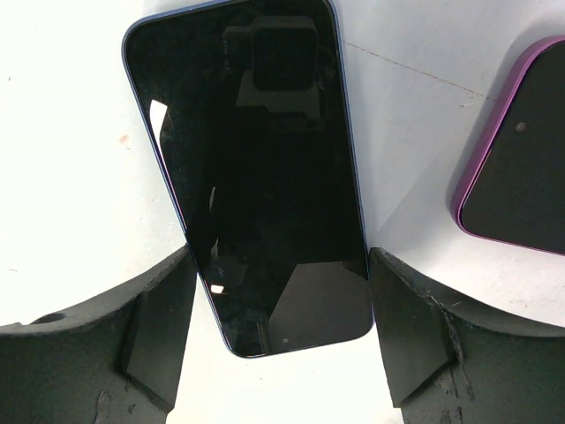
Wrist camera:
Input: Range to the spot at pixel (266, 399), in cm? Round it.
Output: 21 cm, roughly.
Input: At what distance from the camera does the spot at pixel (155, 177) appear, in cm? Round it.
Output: Maybe 15 cm.
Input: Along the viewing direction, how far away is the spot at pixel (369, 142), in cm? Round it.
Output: It's roughly 13 cm from the lens.
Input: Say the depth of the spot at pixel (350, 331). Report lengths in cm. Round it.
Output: 17 cm.
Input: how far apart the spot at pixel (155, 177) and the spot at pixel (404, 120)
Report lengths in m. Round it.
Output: About 0.10 m apart.
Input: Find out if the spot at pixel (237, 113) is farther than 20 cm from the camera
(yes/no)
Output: No
